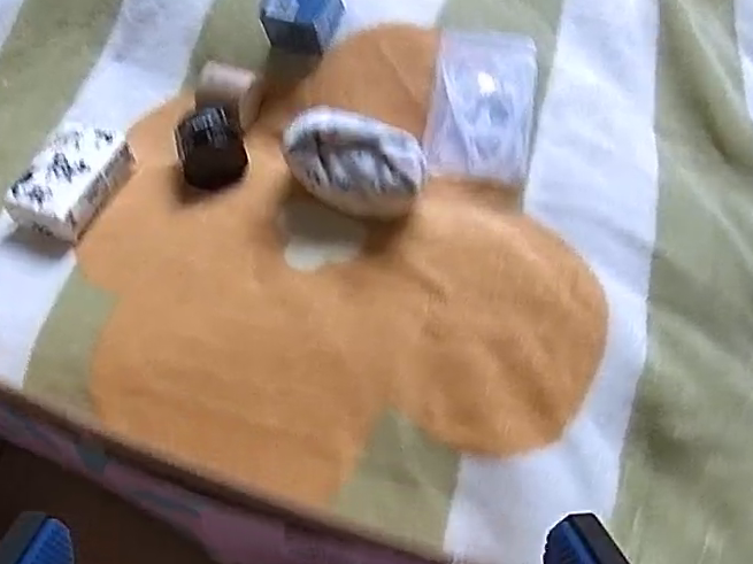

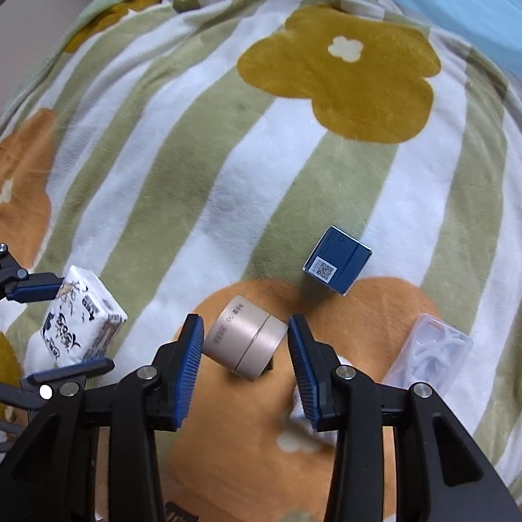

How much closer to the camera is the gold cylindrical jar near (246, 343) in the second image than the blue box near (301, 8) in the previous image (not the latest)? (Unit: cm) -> 25 centimeters
